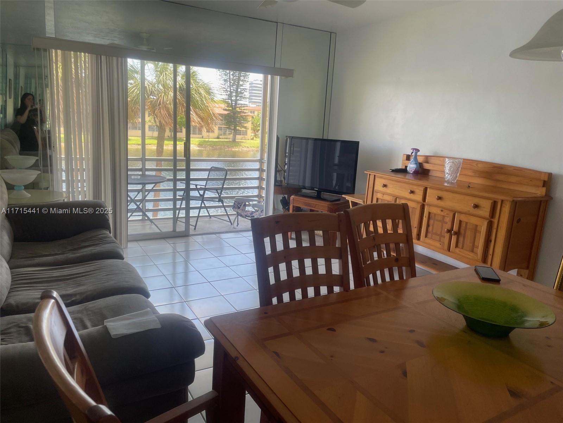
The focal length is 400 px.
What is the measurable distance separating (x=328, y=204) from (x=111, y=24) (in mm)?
2942

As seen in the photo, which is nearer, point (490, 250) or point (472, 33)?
point (490, 250)

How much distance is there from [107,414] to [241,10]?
15.3 ft

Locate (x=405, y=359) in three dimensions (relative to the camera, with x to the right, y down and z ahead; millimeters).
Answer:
(332, 395, 1064)

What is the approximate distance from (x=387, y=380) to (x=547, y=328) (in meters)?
0.69

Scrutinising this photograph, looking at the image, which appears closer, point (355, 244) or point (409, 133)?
point (355, 244)

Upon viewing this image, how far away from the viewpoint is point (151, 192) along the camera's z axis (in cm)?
466

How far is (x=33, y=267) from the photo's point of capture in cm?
239

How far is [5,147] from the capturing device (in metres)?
3.35

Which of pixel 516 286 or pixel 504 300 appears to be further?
pixel 516 286

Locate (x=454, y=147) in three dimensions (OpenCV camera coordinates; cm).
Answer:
(163, -61, 375)

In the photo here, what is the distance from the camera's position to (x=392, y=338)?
3.84ft

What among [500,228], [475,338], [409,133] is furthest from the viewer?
[409,133]

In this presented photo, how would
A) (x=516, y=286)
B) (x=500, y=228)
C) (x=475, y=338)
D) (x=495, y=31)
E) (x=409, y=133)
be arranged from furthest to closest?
(x=409, y=133), (x=495, y=31), (x=500, y=228), (x=516, y=286), (x=475, y=338)

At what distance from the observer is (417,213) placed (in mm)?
3471

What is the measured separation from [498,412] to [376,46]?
4467 mm

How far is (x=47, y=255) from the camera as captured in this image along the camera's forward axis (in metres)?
2.60

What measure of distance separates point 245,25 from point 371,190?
2487 mm

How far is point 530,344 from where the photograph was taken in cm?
118

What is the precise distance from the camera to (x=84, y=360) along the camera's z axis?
0.91m

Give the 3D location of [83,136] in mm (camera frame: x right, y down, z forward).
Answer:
(-1889, -715, 3807)

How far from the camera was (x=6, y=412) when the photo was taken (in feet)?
4.09

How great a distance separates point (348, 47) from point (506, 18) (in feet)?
6.79
